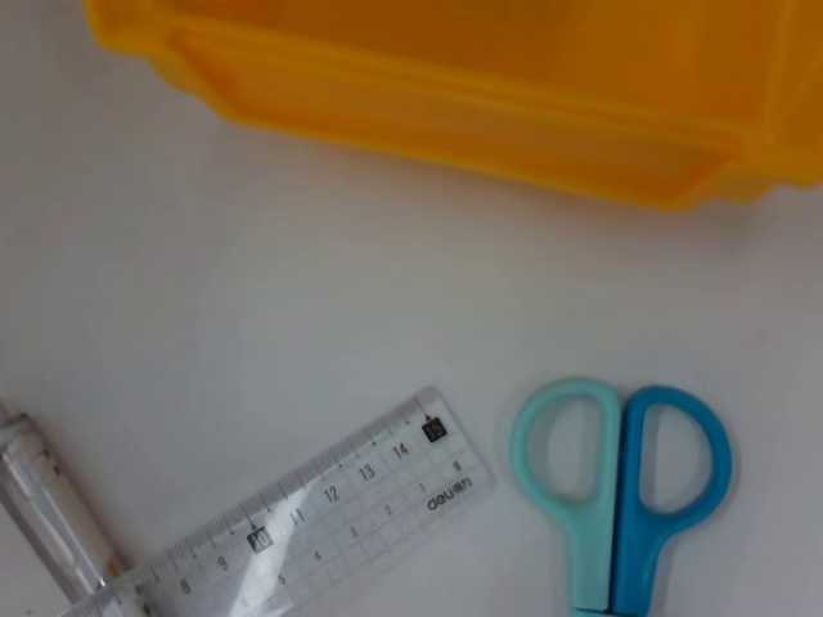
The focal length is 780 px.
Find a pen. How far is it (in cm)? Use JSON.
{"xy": [52, 508], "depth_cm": 19.5}
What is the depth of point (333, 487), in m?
0.198
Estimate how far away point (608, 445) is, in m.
0.192
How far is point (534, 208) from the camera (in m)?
0.206
